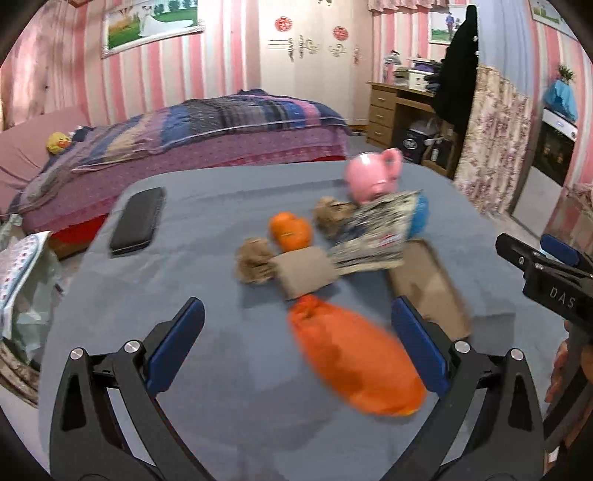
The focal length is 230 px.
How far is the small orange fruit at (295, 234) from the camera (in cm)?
26.1
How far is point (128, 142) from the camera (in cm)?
84.8
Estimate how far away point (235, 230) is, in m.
0.299
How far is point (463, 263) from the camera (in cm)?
24.9
